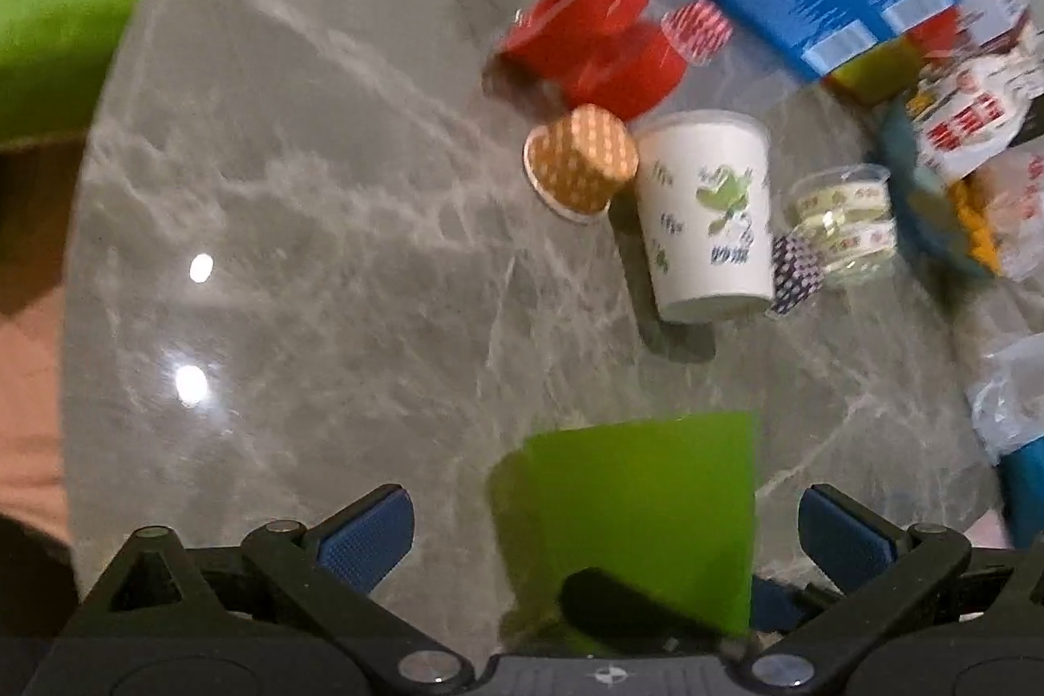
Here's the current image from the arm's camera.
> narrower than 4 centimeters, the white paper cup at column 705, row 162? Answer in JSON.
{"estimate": false}
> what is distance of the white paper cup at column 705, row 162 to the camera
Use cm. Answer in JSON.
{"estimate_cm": 23.6}
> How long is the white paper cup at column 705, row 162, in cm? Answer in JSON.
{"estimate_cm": 9.0}
